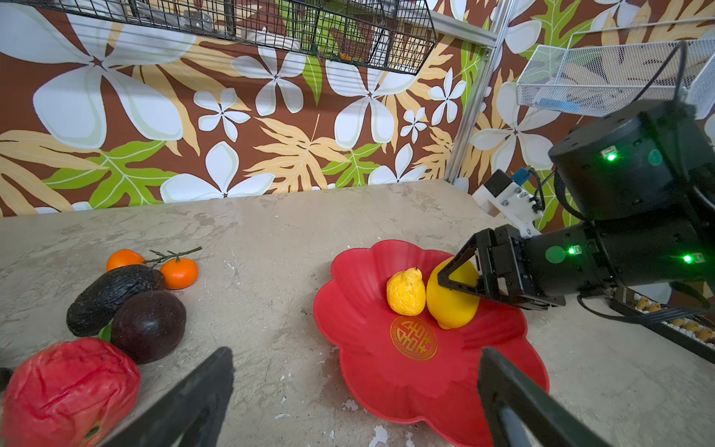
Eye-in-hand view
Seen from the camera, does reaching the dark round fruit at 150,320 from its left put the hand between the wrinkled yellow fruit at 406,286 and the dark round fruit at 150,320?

no

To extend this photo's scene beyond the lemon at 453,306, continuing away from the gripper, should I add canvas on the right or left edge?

right

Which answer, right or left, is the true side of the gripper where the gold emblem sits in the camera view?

right

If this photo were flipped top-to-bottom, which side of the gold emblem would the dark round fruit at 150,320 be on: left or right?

left

